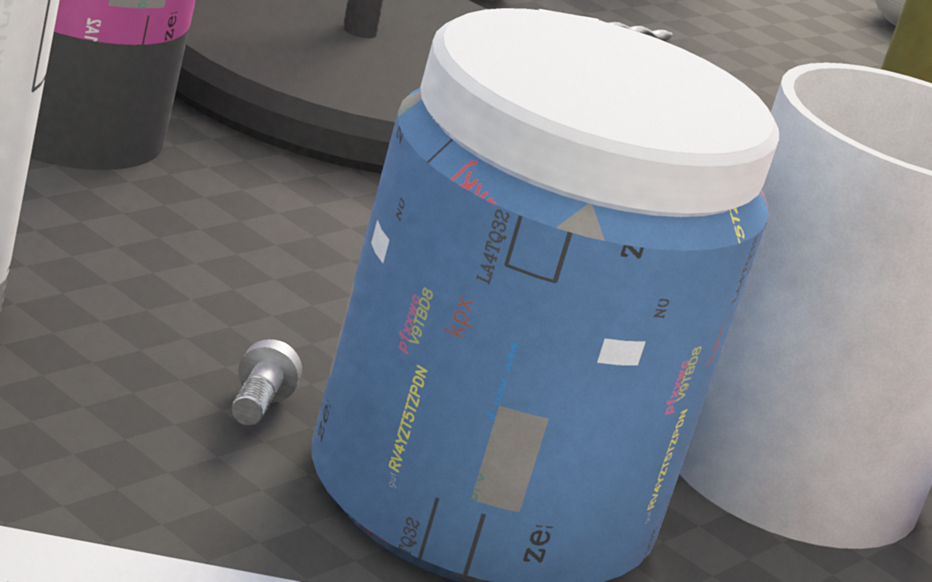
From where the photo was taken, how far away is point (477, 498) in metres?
0.483

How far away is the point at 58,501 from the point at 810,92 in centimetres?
21.7

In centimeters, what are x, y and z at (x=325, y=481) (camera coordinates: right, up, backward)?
(-3.2, -4.4, -50.9)

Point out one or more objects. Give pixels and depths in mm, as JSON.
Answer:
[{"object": "bolt", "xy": [265, 379], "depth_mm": 537}]

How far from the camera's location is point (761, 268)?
54.1 centimetres

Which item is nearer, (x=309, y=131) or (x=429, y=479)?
(x=429, y=479)

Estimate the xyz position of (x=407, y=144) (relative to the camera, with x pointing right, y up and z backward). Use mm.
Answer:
(-13, 32, -476)

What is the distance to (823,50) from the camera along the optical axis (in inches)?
36.72

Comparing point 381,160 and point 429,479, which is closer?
point 429,479

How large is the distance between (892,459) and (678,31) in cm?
38.6

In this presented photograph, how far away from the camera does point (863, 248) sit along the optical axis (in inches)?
20.58

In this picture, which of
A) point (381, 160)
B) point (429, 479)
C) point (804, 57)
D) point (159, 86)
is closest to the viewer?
point (429, 479)

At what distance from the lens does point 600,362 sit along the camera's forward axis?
46.9 centimetres

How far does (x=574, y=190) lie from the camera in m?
0.455

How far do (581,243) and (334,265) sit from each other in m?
0.183

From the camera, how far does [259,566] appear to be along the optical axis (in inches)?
19.09

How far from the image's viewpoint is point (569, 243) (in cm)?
45.6

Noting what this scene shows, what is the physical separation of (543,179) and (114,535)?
0.123m
